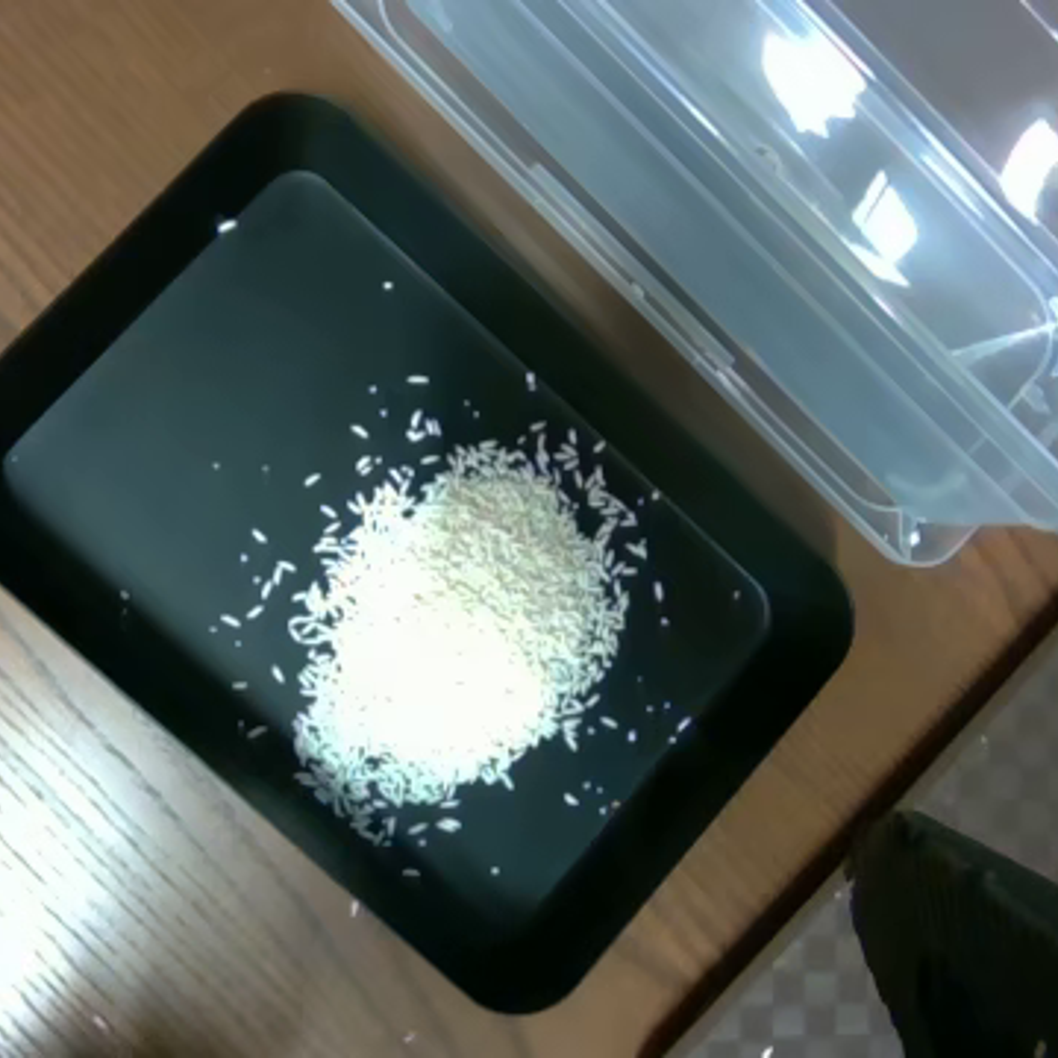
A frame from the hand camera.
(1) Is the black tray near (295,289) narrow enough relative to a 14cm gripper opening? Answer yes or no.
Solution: No
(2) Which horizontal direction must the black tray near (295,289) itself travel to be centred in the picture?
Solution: right
